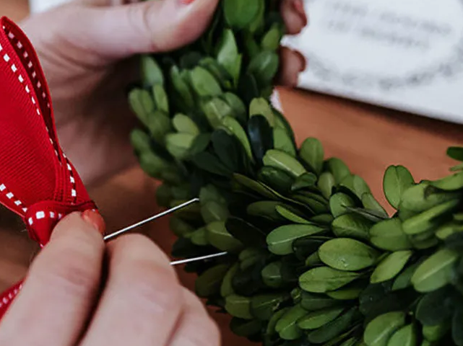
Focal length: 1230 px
object width the green boxwood leaf at (x=347, y=254) = 0.011 m
longest side of the green boxwood leaf at (x=347, y=254) = 0.020 m
the green boxwood leaf at (x=347, y=254) depth from viewpoint = 0.417 m
